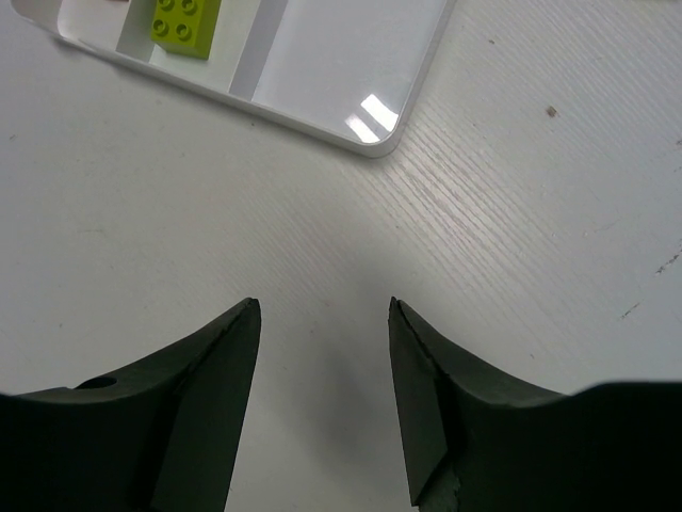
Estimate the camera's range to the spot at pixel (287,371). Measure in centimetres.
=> 28.3 cm
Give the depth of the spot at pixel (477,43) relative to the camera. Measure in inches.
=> 9.9 in
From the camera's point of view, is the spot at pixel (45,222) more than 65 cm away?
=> no
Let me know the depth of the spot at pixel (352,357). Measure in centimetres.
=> 27.5 cm
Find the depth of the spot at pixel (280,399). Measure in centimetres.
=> 28.5 cm
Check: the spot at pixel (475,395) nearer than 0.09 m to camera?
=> yes
